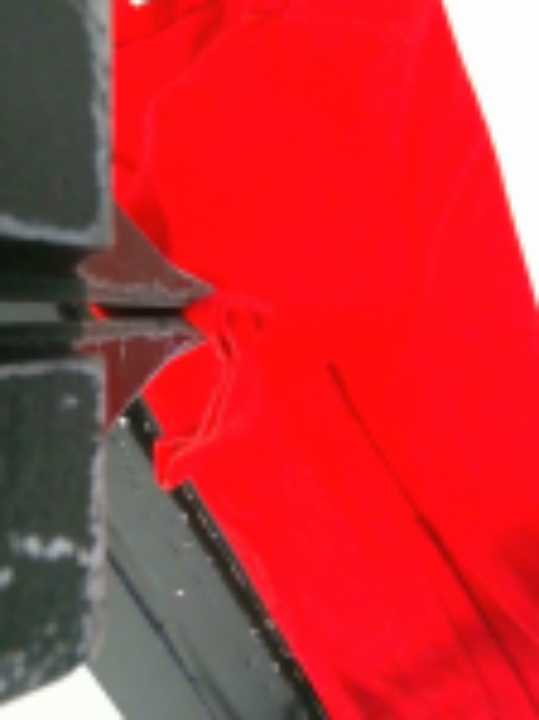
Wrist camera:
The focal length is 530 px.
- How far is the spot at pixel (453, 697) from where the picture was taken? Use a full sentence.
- Measured from the camera, the spot at pixel (453, 697) is 39.9 centimetres away.
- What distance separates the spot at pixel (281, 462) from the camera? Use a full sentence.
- The spot at pixel (281, 462) has a depth from the camera of 34.5 centimetres.
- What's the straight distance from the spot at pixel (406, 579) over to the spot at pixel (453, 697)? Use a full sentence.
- As the crow flies, the spot at pixel (406, 579) to the spot at pixel (453, 697) is 10.6 centimetres.
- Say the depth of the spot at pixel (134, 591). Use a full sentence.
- The estimated depth of the spot at pixel (134, 591) from the camera is 36.9 centimetres.
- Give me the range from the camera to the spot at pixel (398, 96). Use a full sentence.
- The distance between the lens and the spot at pixel (398, 96) is 28.4 centimetres.
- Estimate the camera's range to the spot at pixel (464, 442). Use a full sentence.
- The camera sees the spot at pixel (464, 442) at a depth of 34.5 centimetres.
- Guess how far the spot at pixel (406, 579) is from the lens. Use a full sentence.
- The distance between the camera and the spot at pixel (406, 579) comes out to 37.2 centimetres.
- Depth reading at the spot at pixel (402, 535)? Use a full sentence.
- Along the camera's viewing axis, the spot at pixel (402, 535) is 36.3 centimetres out.
